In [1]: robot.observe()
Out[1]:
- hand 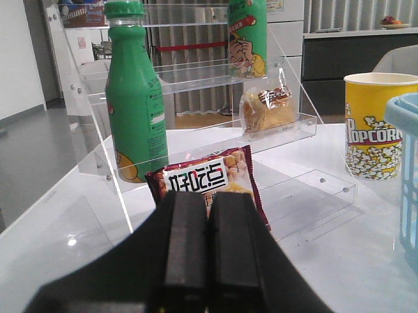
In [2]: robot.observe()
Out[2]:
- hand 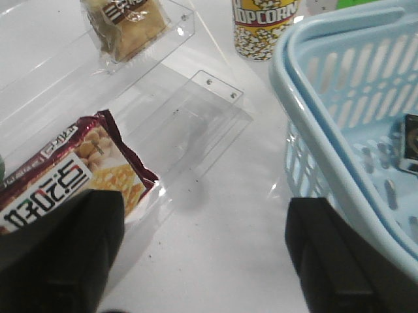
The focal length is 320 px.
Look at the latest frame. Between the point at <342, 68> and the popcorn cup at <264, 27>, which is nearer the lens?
point at <342, 68>
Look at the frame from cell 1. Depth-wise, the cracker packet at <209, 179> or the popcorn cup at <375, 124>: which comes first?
cracker packet
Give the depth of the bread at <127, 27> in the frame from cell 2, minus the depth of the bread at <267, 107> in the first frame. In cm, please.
-14.7
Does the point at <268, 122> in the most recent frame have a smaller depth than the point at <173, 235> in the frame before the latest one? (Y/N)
N
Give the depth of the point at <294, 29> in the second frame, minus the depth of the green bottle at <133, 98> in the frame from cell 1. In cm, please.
-8.5
